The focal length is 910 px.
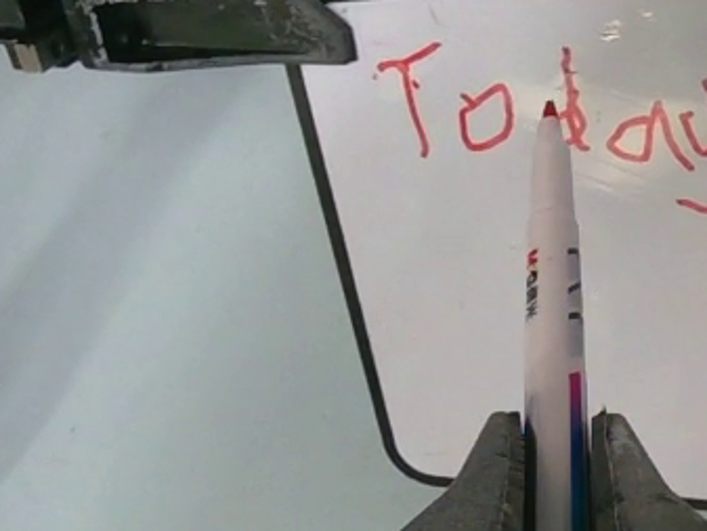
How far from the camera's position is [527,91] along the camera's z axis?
29.2 cm

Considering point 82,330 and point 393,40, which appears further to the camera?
point 82,330

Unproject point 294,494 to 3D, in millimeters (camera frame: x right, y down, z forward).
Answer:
(-27, 111, 448)

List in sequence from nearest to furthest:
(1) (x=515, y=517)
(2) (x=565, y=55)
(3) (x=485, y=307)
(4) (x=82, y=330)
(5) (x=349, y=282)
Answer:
(1) (x=515, y=517) < (2) (x=565, y=55) < (3) (x=485, y=307) < (5) (x=349, y=282) < (4) (x=82, y=330)

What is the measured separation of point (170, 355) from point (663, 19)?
1.121ft

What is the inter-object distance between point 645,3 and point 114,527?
372 mm

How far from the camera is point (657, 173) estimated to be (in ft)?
0.920

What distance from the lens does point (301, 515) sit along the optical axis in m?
0.442

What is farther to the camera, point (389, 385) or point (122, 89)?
point (122, 89)

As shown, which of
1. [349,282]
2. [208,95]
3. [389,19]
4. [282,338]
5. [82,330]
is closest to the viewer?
[389,19]

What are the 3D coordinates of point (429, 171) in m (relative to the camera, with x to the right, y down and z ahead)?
(0.028, -0.033, 0.325)

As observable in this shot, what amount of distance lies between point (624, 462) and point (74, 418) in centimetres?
46.1

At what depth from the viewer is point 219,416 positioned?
19.18 inches

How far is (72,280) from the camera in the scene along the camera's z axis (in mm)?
576

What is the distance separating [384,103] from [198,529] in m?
0.250

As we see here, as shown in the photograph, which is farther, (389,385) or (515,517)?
(389,385)

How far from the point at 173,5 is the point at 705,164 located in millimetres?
178

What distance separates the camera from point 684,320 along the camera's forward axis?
29.8 centimetres

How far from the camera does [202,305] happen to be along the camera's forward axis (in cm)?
52.4

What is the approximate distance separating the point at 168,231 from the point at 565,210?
0.421 metres

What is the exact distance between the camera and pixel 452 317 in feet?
1.142

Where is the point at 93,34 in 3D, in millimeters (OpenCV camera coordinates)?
(-80, -73, 321)

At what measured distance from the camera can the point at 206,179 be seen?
1.848 ft
